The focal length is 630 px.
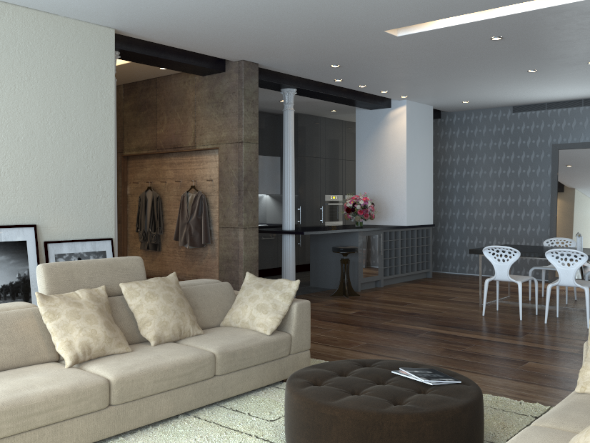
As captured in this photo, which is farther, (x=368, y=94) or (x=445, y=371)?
(x=368, y=94)

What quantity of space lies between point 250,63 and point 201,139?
3.69ft

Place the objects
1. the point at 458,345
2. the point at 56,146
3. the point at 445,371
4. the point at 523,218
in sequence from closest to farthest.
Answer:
1. the point at 445,371
2. the point at 56,146
3. the point at 458,345
4. the point at 523,218

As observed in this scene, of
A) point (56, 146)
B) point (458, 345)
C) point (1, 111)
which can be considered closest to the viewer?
point (1, 111)

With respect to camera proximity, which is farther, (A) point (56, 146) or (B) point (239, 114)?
(B) point (239, 114)

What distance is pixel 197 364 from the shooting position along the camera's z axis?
3.93 meters

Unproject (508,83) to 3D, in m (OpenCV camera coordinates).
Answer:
(3.01, -1.95, 9.03)

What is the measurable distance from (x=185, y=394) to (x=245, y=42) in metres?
3.97

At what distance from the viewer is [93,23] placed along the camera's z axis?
5.79 metres

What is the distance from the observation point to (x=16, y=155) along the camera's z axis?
524cm

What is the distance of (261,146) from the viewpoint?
11.6 m

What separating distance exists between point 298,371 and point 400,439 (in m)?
0.84

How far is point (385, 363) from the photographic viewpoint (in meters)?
3.87

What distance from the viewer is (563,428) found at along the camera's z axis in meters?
2.76

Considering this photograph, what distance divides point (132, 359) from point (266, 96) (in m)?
6.82

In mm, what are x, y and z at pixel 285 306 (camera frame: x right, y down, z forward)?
(-72, 621, 4681)

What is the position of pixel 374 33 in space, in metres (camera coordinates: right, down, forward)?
(0.79, -1.86, 6.26)

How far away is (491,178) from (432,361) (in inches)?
266

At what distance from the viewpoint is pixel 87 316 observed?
3808 mm

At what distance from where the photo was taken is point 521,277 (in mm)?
7539

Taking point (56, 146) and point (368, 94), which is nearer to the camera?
point (56, 146)

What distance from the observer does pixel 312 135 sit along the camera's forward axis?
12.1 m

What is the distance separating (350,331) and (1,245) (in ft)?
11.3
